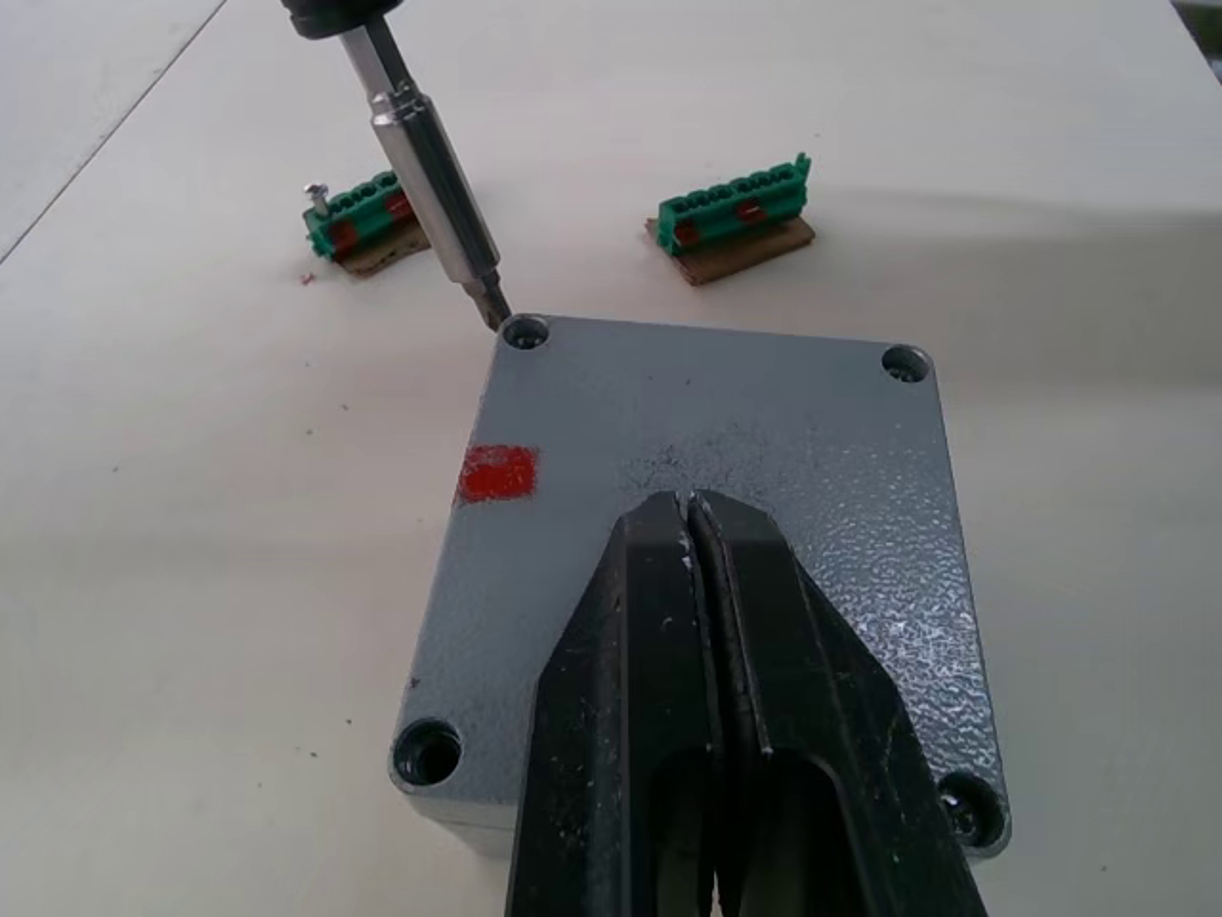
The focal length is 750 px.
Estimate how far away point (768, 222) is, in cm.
20.0
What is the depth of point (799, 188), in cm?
19.7
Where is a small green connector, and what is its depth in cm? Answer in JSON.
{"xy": [760, 199], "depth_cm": 19.4}
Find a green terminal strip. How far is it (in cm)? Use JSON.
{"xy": [358, 218], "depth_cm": 18.9}
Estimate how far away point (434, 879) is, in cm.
10.8
